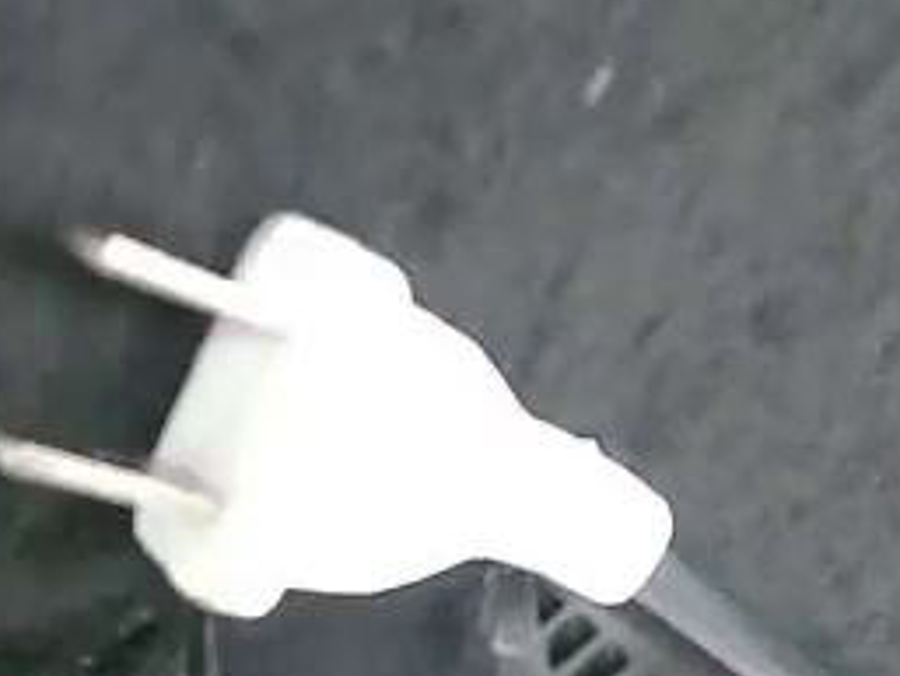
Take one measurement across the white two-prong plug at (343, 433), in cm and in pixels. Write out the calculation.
True span: about 2.4 cm
Endpoints: (223, 610), (427, 312)
Apparent span = sqrt((427 - 223)^2 + (610 - 312)^2) = 361 px
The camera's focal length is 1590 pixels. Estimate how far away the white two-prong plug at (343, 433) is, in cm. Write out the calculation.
Distance = focal length * true span / apparent span = 1590 * 2.4 / 361 = 10.6 cm
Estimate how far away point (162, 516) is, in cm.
10.7
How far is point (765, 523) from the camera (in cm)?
13.5
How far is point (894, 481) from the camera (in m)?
0.14
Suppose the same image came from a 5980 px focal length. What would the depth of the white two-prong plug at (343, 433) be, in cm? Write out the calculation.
Distance = focal length * true span / apparent span = 5980 * 2.4 / 361 = 39.8 cm
